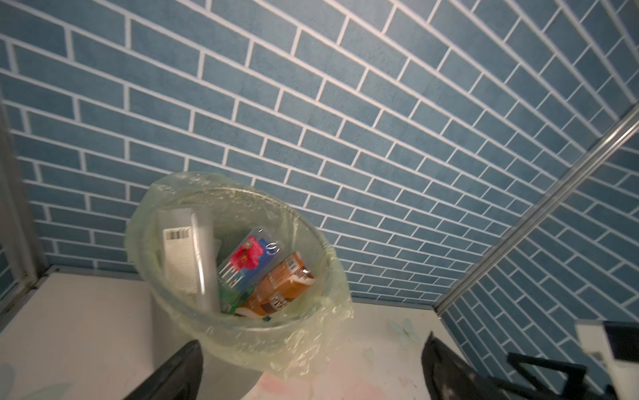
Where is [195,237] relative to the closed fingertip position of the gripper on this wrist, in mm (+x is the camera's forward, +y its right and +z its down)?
(184, -143, -29)

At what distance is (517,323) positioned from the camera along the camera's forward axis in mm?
698

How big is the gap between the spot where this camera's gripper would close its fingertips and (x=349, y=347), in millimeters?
581

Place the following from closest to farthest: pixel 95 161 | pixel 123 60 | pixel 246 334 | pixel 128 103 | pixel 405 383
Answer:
pixel 246 334 < pixel 123 60 < pixel 128 103 < pixel 95 161 < pixel 405 383

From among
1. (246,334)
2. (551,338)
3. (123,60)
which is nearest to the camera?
(246,334)

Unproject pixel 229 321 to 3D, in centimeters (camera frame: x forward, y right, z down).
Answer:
(22.1, -8.0, 9.5)

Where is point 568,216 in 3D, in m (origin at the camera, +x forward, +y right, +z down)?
(0.640, 0.736, -0.006)

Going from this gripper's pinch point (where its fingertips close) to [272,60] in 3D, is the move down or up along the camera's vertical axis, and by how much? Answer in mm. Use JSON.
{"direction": "up", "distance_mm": 288}

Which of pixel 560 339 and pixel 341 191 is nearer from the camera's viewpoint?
pixel 341 191

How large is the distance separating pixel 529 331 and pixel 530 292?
106 millimetres

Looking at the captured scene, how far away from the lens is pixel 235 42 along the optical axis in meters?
0.34

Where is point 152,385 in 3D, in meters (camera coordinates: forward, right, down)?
(0.071, -0.050, 0.049)

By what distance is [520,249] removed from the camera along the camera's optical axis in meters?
0.73

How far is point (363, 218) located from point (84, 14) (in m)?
0.58

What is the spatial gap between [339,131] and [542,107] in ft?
1.54

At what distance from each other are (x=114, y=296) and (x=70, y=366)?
129mm

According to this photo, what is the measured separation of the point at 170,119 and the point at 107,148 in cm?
11.8

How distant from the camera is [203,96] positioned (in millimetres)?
368

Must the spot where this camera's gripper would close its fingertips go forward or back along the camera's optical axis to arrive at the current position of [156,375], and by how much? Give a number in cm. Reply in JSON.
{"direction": "back", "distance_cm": 2.0}

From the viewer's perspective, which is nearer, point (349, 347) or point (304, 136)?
point (304, 136)

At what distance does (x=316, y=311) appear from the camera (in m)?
0.27

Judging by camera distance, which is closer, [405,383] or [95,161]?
[95,161]

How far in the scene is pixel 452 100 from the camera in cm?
45.0

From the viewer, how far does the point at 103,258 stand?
19.77 inches

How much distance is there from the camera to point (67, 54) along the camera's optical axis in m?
0.31

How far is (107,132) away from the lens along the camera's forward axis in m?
0.37

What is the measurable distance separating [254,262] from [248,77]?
0.28m
